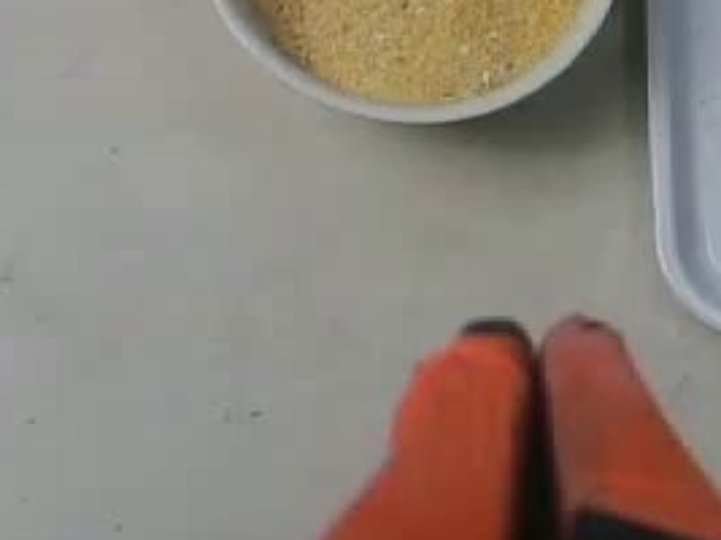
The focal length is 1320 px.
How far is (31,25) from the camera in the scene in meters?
0.43

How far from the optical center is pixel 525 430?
0.10 meters

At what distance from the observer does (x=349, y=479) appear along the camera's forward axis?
410 millimetres

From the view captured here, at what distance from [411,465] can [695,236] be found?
0.35 metres

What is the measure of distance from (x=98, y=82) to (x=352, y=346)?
0.12m

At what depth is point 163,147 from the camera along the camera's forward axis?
0.43 m

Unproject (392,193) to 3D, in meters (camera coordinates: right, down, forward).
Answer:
(0.010, -0.024, 0.426)

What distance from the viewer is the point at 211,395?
1.359ft

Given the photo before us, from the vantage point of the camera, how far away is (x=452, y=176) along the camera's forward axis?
427 millimetres

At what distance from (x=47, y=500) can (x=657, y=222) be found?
7.74 inches

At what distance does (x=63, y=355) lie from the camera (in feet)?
1.36

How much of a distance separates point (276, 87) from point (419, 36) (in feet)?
0.20

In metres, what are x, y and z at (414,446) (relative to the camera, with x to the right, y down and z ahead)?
(0.004, 0.012, 0.095)

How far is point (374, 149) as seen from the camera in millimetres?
428

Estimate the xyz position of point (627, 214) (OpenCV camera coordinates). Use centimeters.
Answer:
(8.6, -1.7, 42.6)

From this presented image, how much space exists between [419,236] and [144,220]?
0.08 meters

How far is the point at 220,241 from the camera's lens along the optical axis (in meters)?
0.42
